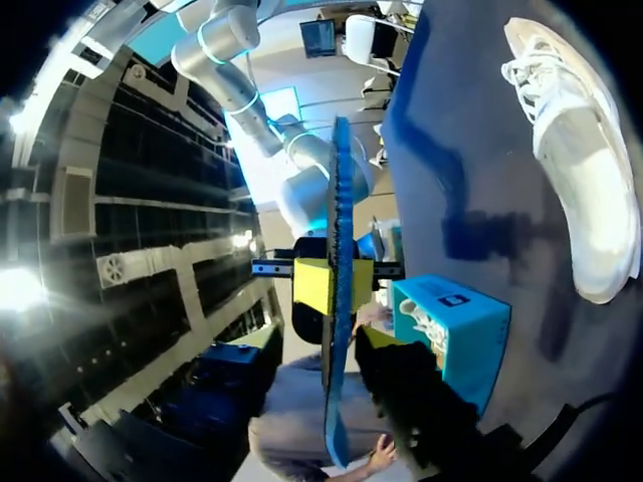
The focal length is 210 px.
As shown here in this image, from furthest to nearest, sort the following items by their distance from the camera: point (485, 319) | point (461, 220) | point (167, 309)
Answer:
point (167, 309), point (461, 220), point (485, 319)

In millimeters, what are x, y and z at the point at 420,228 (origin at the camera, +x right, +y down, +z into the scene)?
(339, -59, 658)

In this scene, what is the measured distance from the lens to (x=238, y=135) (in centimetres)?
161.1

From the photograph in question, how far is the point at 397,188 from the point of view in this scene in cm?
84.0

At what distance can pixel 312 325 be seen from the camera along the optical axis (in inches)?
7.92

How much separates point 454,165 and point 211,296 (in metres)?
4.697

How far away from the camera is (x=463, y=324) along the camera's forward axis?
0.249 metres

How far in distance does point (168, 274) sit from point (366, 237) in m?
3.360

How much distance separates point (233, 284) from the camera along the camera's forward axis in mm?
4871

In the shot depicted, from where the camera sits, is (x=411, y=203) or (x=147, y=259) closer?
(x=411, y=203)

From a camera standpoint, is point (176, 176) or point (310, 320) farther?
point (176, 176)

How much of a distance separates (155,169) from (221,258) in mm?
2533

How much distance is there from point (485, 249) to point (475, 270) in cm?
6.2

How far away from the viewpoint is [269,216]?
2.385 m

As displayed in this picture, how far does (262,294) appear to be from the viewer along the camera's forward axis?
19.704 ft

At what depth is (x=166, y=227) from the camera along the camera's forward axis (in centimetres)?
311.0

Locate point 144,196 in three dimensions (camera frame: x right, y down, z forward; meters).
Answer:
(-2.953, -0.837, 2.606)
